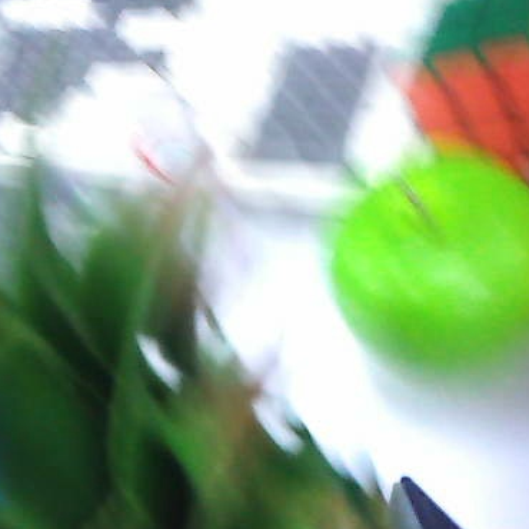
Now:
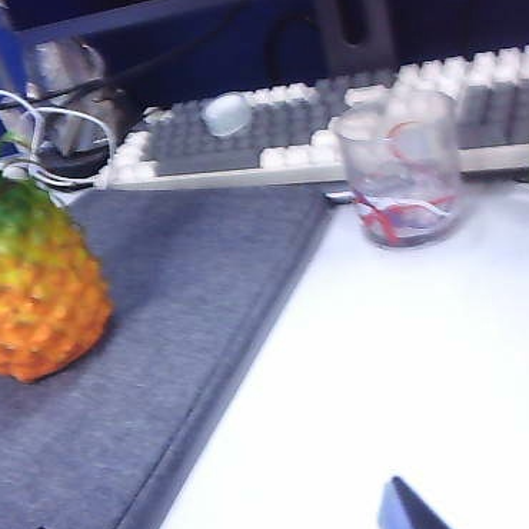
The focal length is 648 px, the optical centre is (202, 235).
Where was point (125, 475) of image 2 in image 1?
out of view
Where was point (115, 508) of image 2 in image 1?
out of view
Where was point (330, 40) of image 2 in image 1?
out of view
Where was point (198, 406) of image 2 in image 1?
out of view
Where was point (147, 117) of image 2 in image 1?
out of view
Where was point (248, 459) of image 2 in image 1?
out of view
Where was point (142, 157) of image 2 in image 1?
out of view
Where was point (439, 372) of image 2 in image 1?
out of view
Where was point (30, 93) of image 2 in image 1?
out of view
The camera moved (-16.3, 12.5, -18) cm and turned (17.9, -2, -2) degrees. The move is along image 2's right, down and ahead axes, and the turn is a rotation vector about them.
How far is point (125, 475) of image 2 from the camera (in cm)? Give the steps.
Match in image 1: out of view, so can't triangulate
Depth by eye ≈ 33.6 cm
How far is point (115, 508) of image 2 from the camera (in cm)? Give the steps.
Match in image 1: out of view, so can't triangulate
Depth by eye ≈ 31.9 cm
